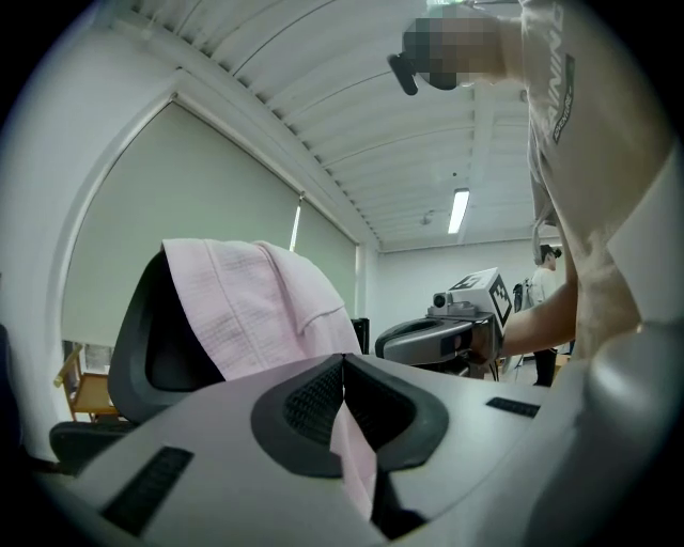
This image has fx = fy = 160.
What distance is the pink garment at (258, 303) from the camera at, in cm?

The depth is 13 centimeters.

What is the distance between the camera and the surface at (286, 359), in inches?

About 5 inches.

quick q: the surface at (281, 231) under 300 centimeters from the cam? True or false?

true

